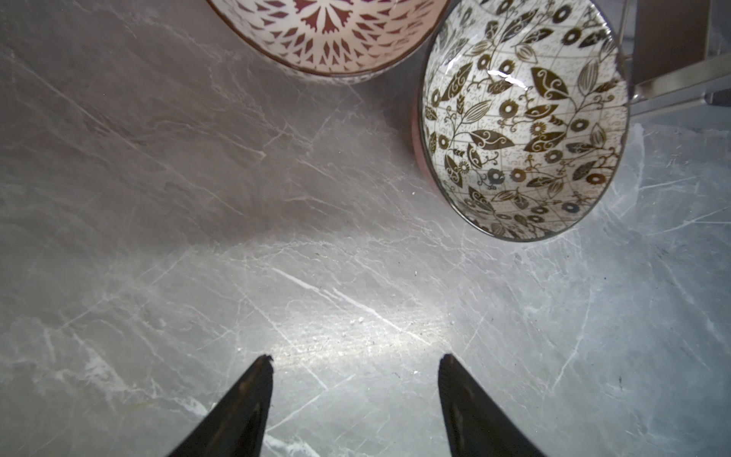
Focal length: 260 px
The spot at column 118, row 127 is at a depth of 5.5 in.
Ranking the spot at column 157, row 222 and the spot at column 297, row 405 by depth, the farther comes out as the spot at column 297, row 405.
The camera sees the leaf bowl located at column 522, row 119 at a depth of 6.6 in.
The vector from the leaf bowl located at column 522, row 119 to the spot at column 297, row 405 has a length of 9.2 in.
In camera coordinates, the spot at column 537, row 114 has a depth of 6.5 in.
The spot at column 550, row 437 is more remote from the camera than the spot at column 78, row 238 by 3.1 in.
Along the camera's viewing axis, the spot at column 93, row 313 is 5.7 in out.
